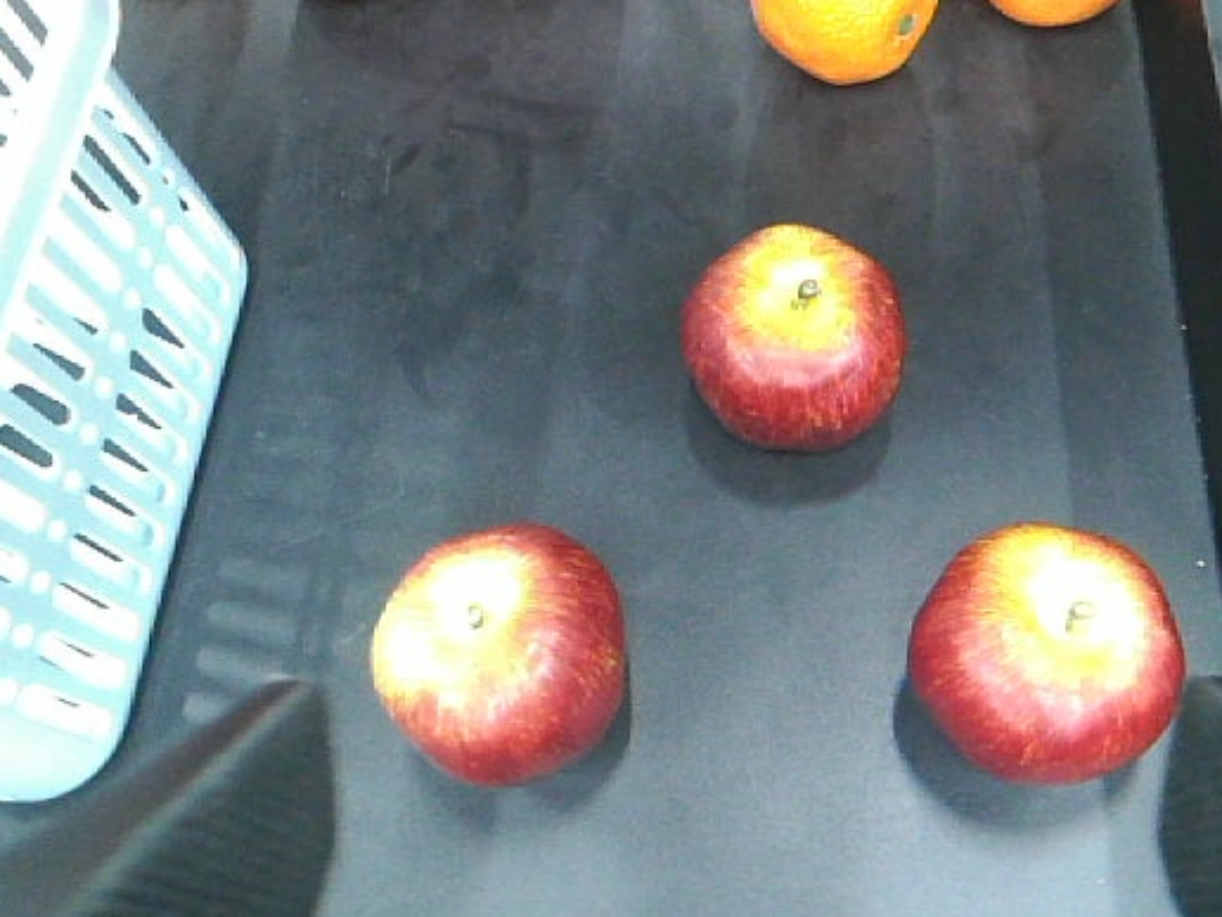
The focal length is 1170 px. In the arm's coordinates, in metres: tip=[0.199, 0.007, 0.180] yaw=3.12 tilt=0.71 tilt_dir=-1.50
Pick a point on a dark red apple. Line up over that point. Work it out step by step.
Dark red apple: pixel (1045, 636)
Spot straight below the gripper: (799, 842)
Offset right in the image ≈ 0.070 m
Offset up in the image ≈ 0.053 m
Image right, in the arm's axes = (cos(yaw), sin(yaw)) = (cos(3.12), sin(3.12)) = (-1.000, 0.022)
Image up, in the arm's axes = (-sin(yaw), cos(yaw)) = (-0.022, -1.000)
Move = offset right × image right + offset up × image up = 0.070 × (-1.000, 0.022) + 0.053 × (-0.022, -1.000) = (-0.071, -0.051) m
Target = tip + move = (0.199, 0.007) + (-0.071, -0.051) = (0.128, -0.044) m
Length of the move = √((-0.071)² + (-0.051)²) = 0.087 m
Already lined up (within 0.02 m)? 0.087 ≥ 0.02, so no
